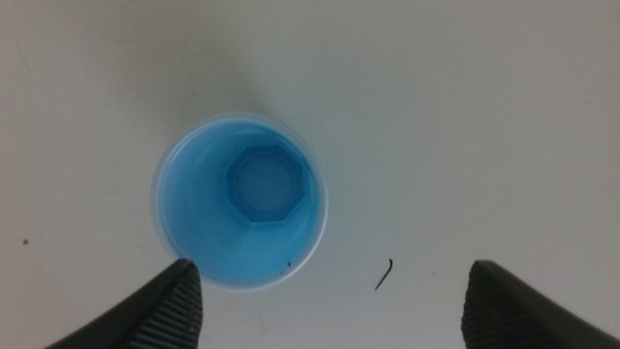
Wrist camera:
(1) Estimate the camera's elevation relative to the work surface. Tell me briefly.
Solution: It's 25.1 cm up.
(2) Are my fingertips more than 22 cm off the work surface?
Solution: Nope
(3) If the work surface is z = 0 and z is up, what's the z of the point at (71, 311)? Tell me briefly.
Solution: Its height is 0.0 cm.
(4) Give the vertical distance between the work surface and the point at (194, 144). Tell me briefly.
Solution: Its height is 6.2 cm.
